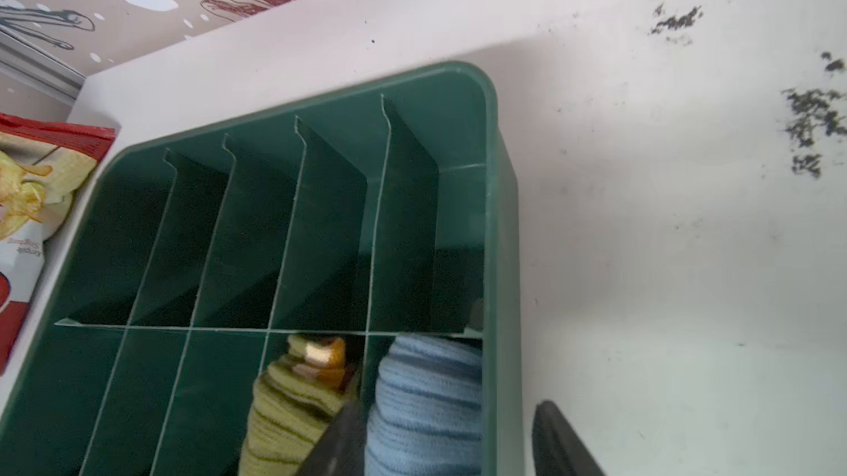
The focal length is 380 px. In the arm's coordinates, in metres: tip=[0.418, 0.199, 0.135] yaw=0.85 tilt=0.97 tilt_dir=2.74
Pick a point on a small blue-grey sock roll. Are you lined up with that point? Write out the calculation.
Small blue-grey sock roll: at (422, 427)
Where the gripper would land if lowered vertically: (488, 413)
Offset right in the picture ~ -0.028 m
Offset up in the picture ~ -0.005 m
Picture right, in the arm's axes = (cos(yaw), sin(yaw)) = (cos(0.85), sin(0.85)) = (0.660, 0.751)
Picture up, in the arm's axes = (-sin(yaw), cos(yaw)) = (-0.751, 0.660)
Move = offset right * picture right + offset up * picture up = -0.028 * (0.660, 0.751) + (-0.005) * (-0.751, 0.660) = (-0.015, -0.024) m
Target = tip + move = (0.418, 0.199) + (-0.015, -0.024) = (0.403, 0.175) m
Distance to move = sqrt((-0.015)**2 + (-0.024)**2) = 0.028 m
Lined up (within 0.02 m)? 0.028 >= 0.02, so no
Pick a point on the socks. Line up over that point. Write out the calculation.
Socks: at (284, 427)
Where the gripper would land if lowered vertically: (488, 413)
Offset right in the picture ~ -0.083 m
Offset up in the picture ~ -0.005 m
Picture right, in the arm's axes = (cos(yaw), sin(yaw)) = (cos(0.85), sin(0.85)) = (0.660, 0.751)
Picture up, in the arm's axes = (-sin(yaw), cos(yaw)) = (-0.751, 0.660)
Move = offset right * picture right + offset up * picture up = -0.083 * (0.660, 0.751) + (-0.005) * (-0.751, 0.660) = (-0.051, -0.066) m
Target = tip + move = (0.418, 0.199) + (-0.051, -0.066) = (0.367, 0.133) m
Distance to move = sqrt((-0.051)**2 + (-0.066)**2) = 0.083 m
Lined up to begin with (within 0.02 m)? 0.083 >= 0.02, so no
